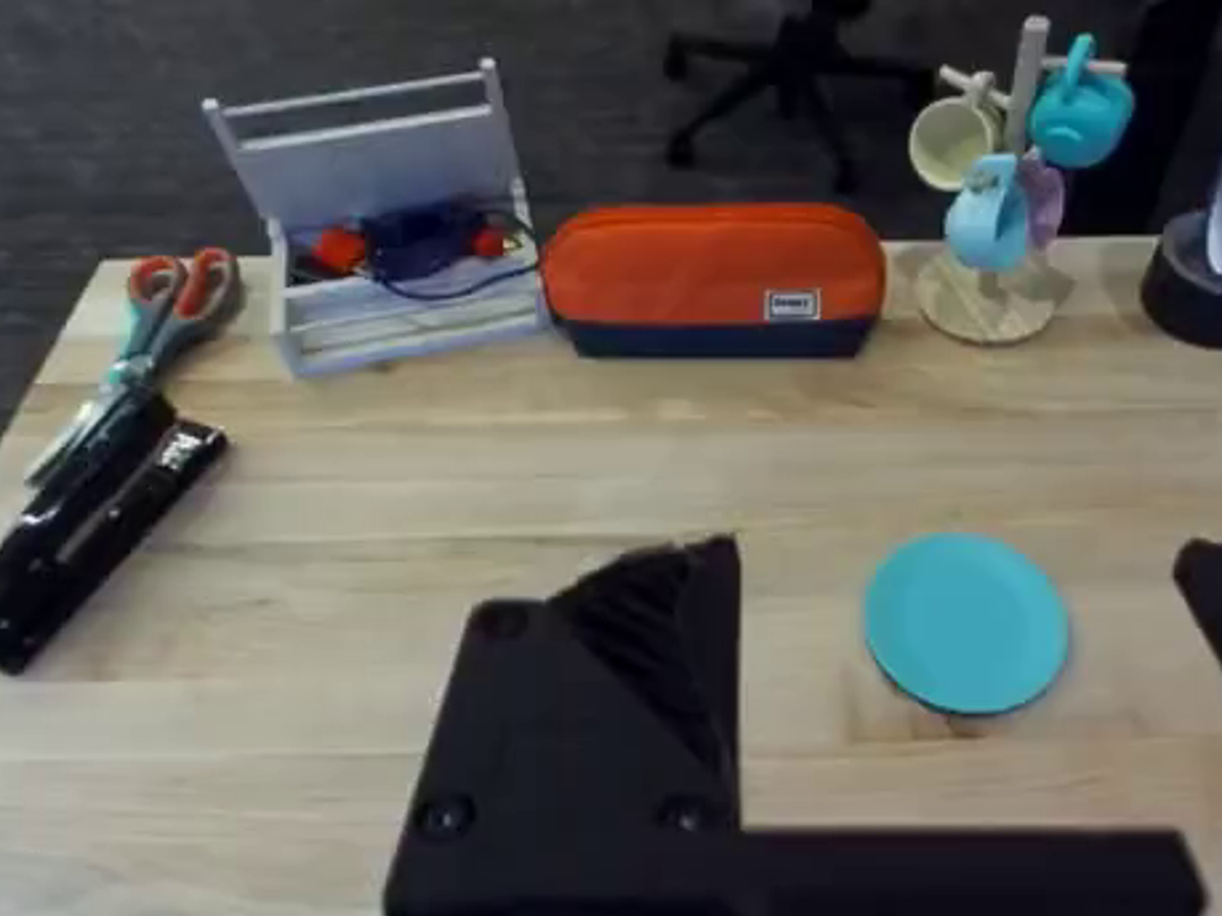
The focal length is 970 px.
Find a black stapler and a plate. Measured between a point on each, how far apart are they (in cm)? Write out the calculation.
Black stapler: at (147, 451), depth ≈ 59.4 cm
Plate: at (965, 603), depth ≈ 56.3 cm
Gap across the image ≈ 50.1 cm
Depth gap = 59.4 - 56.3 = 3.1 cm
Straight-line distance = sqrt(gap across the image^2 + depth gap^2) = sqrt(50.1^2 + 3.1^2) = 50.2 cm
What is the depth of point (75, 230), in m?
2.06
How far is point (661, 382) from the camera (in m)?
0.67
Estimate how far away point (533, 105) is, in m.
2.25
